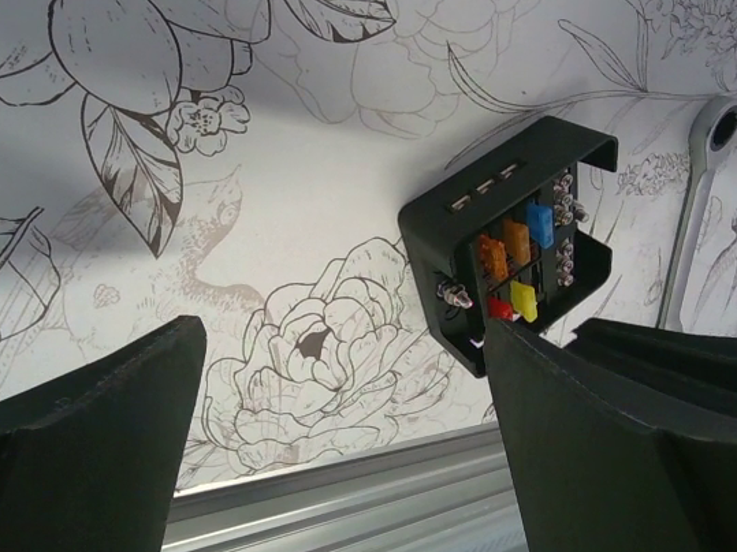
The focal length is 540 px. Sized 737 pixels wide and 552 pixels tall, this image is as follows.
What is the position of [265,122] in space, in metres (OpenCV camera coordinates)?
(-0.032, -0.048, 0.164)

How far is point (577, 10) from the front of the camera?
0.697ft

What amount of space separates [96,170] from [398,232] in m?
0.116

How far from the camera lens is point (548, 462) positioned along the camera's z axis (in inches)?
4.13

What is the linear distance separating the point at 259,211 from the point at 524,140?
115mm

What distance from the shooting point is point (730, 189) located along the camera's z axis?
375 millimetres

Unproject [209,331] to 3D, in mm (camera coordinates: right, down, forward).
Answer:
(-57, 20, 192)

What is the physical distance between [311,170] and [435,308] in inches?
3.50

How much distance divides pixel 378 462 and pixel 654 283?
23.4 cm

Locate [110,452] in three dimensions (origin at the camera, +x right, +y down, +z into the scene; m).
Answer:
(-0.045, 0.031, 0.093)

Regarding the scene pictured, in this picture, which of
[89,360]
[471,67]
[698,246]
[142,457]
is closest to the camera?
[142,457]

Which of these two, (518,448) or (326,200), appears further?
(326,200)

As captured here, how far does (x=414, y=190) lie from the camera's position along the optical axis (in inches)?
8.38

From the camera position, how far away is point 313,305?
21.4 centimetres

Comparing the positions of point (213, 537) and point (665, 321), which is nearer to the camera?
point (213, 537)

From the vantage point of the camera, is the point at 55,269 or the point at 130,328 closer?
the point at 55,269

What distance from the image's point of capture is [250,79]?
15.5 cm

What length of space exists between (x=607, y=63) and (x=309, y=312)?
171mm

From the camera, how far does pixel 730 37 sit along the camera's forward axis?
0.282 m

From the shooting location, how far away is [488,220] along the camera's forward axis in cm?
19.6

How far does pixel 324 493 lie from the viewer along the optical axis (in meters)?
0.285

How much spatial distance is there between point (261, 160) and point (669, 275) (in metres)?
0.332

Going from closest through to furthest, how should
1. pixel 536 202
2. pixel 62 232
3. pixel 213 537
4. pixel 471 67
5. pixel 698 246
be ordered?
pixel 62 232, pixel 471 67, pixel 536 202, pixel 213 537, pixel 698 246
